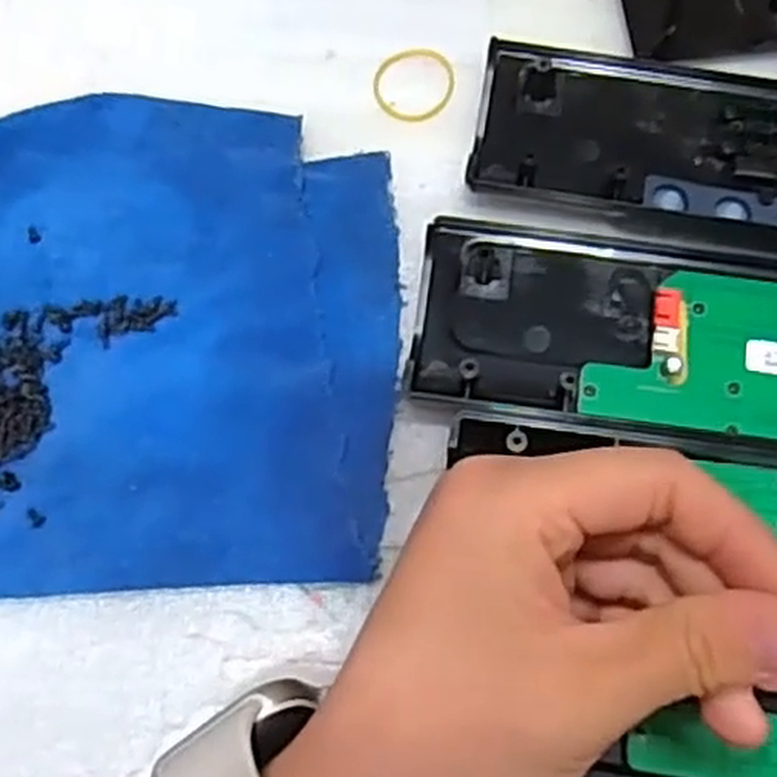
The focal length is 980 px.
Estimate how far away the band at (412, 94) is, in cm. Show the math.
Opposite edges: (372, 85), (455, 85)
Actual size ≈ 3.0 cm
Size in the image = 455 − 372 = 83 px
Distance from the camera = focal length × actual size ÷ size in the image = 980 × 3.0 ÷ 83 = 35.4 cm
